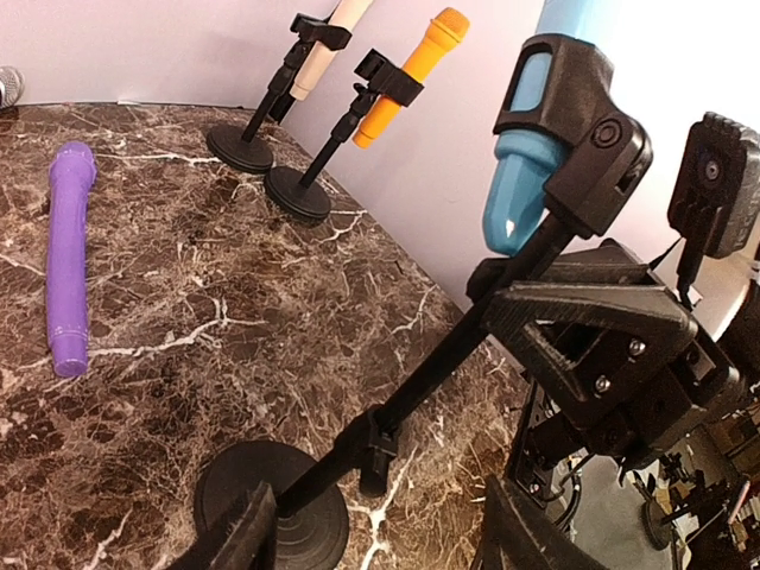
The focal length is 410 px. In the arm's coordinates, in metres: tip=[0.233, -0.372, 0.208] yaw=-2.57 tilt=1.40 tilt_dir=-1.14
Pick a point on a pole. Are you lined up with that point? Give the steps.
Pole: at (439, 368)
Going straight down, the gripper lands: below the image
Offset right in the image ≈ 0.032 m
Offset up in the image ≈ 0.064 m
Image right, in the arm's axes = (cos(yaw), sin(yaw)) = (cos(-2.57), sin(-2.57)) = (-0.841, -0.541)
Image up, in the arm's axes = (-sin(yaw), cos(yaw)) = (0.541, -0.841)
Move = offset right · image right + offset up · image up = 0.032 · (-0.841, -0.541) + 0.064 · (0.541, -0.841) = (0.008, -0.071) m
Target = tip + move = (0.233, -0.372) + (0.008, -0.071) = (0.241, -0.443) m
Length of the move = √(0.008² + (-0.071)²) = 0.071 m
Lined up (within 0.02 m)? 0.071 ≥ 0.02, so no
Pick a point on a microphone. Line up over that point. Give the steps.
Microphone: at (529, 166)
Going straight down, the gripper lands: below the image
Offset right in the image ≈ 0.014 m
Offset up in the image ≈ 0.092 m
Image right, in the arm's axes = (cos(yaw), sin(yaw)) = (cos(-2.57), sin(-2.57)) = (-0.841, -0.541)
Image up, in the arm's axes = (-sin(yaw), cos(yaw)) = (0.541, -0.841)
Move = offset right · image right + offset up · image up = 0.014 · (-0.841, -0.541) + 0.092 · (0.541, -0.841) = (0.038, -0.085) m
Target = tip + move = (0.233, -0.372) + (0.038, -0.085) = (0.271, -0.457) m
Length of the move = √(0.038² + (-0.085)²) = 0.093 m
Lined up to begin with (within 0.02 m)? 0.093 ≥ 0.02, so no
